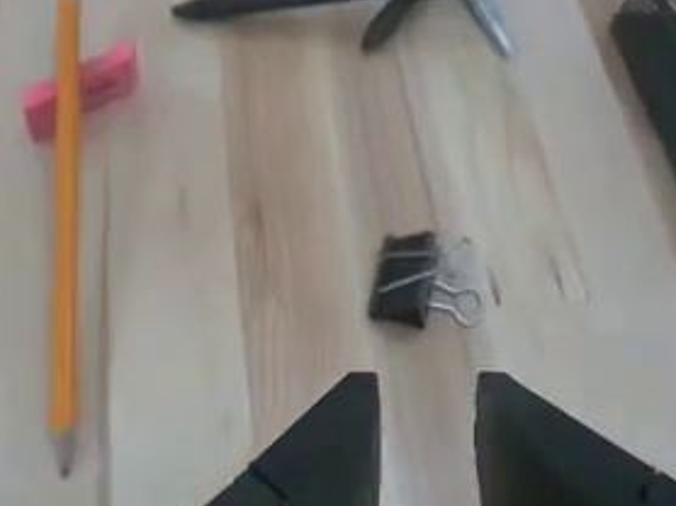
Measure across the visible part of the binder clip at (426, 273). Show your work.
True size: about 3.1 cm
Edges: (426, 232), (426, 317)
Size in the image = 317 - 232 = 85 px
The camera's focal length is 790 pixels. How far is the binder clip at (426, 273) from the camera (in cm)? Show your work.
Depth = focal length * true size / size in the image = 790 * 3.1 / 85 = 28.8 cm
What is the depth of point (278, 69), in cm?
32.7
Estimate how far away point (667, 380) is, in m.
0.29
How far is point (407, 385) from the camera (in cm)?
26.8
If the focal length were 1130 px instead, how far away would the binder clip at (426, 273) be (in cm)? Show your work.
Depth = focal length * true size / size in the image = 1130 * 3.1 / 85 = 41.2 cm
